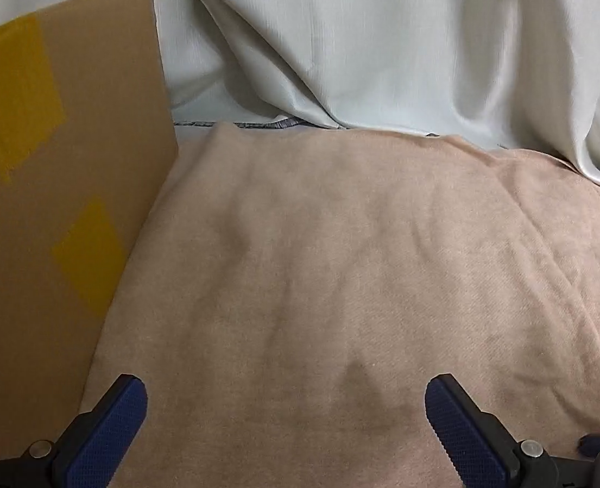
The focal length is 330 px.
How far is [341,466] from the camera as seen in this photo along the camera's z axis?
0.396ft

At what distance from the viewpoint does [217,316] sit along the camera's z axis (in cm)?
17.0

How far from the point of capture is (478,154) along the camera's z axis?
294 millimetres

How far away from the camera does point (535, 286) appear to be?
7.46 inches

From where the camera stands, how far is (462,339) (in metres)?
0.164

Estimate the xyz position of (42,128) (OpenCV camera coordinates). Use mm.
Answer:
(-107, -52, 104)

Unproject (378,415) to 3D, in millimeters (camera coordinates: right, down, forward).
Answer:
(37, 78, 137)

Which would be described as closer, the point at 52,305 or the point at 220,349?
the point at 52,305

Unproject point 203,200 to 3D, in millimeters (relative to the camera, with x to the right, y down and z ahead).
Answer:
(-68, -32, 231)

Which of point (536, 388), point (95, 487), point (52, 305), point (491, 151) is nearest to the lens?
point (95, 487)

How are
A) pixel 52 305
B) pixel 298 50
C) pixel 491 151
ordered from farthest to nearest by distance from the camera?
1. pixel 491 151
2. pixel 298 50
3. pixel 52 305

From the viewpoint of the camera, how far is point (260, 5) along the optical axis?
22.5 centimetres

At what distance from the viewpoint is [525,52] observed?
241 mm

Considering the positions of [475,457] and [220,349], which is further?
[220,349]

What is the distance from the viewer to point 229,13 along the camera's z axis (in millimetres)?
232

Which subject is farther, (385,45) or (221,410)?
(385,45)

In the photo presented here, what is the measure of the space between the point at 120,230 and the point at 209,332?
0.086 metres

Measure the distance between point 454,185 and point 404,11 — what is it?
17.2 cm

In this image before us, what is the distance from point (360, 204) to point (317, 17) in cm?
17.1

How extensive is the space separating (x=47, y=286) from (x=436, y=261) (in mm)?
217

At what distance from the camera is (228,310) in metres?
0.173

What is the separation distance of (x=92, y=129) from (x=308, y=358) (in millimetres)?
163

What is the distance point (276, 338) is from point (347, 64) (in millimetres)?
257
